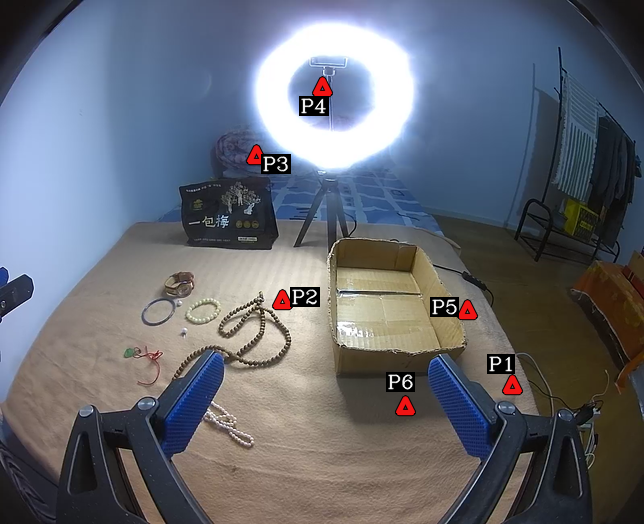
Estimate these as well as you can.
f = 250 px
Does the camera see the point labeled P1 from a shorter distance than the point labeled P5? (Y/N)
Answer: Y
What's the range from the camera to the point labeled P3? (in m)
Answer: around 1.100 m
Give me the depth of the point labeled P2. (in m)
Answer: around 0.418 m
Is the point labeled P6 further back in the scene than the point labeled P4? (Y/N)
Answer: N
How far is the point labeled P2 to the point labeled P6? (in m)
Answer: around 0.259 m
